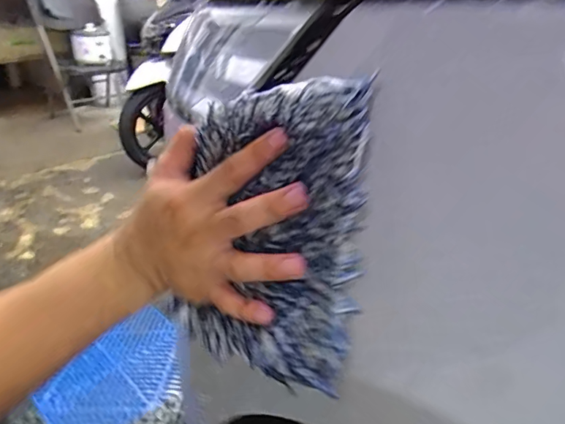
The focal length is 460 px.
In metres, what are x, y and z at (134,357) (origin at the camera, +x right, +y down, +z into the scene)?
(-0.402, 0.395, 1.276)

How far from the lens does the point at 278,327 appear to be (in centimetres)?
28.0

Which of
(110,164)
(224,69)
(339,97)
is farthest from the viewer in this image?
(110,164)

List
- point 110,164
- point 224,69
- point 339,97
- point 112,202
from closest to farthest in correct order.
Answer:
point 339,97
point 224,69
point 112,202
point 110,164

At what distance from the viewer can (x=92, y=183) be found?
220.4 centimetres

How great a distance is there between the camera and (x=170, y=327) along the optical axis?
136.9 centimetres

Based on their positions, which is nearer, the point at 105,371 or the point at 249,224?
the point at 249,224

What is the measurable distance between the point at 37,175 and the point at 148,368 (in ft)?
4.997

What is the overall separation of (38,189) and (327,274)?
2184mm

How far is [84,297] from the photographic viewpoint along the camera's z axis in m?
0.348

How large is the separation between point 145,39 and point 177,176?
2024 millimetres

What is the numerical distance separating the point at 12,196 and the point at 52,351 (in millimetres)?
2100

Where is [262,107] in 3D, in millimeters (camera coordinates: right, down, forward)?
(-13, -68, 300)

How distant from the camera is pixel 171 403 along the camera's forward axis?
113.7cm

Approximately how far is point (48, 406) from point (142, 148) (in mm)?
1380

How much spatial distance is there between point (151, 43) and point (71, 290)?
6.613 ft

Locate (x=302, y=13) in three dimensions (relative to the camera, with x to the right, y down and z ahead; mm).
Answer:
(14, -139, 319)

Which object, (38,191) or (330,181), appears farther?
(38,191)

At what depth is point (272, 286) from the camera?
29.6 cm

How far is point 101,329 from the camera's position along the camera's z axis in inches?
13.83

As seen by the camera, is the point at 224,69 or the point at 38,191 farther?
the point at 38,191

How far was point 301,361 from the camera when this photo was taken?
10.21 inches

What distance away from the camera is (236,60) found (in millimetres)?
438
